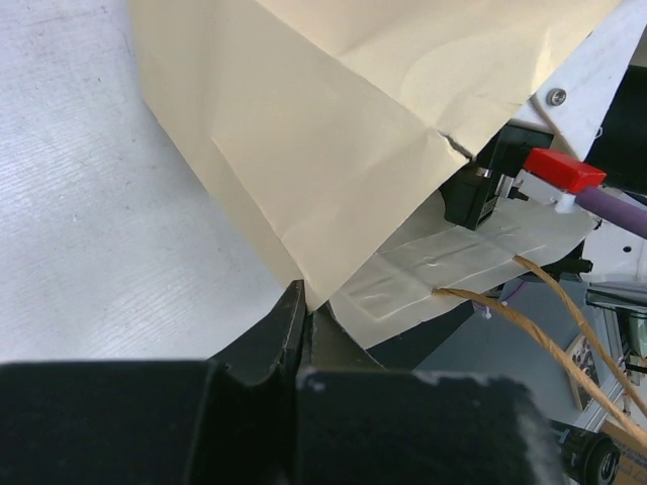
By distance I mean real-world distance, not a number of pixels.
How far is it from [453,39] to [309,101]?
0.141 feet

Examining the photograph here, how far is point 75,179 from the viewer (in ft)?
0.975

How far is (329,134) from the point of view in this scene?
4.65 inches

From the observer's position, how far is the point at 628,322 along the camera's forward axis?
0.829 metres

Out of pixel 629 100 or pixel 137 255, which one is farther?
pixel 137 255

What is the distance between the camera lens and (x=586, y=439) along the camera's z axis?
1.977ft

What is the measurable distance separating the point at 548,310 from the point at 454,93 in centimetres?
68.4

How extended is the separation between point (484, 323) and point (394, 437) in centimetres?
60.7

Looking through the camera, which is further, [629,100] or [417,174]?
[629,100]

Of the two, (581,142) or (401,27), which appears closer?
(401,27)

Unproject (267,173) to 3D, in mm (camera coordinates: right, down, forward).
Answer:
(-20, -27, 146)

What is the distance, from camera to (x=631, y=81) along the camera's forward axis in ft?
0.566

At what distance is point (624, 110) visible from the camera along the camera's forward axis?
0.176 meters

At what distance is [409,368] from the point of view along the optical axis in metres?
0.505

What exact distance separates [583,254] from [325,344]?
41.5cm

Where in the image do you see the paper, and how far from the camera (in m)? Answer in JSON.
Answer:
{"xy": [315, 243], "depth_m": 0.130}

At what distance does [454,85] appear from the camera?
3.88 inches

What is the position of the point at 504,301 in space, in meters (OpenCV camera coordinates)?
(0.281, 0.084, 0.606)
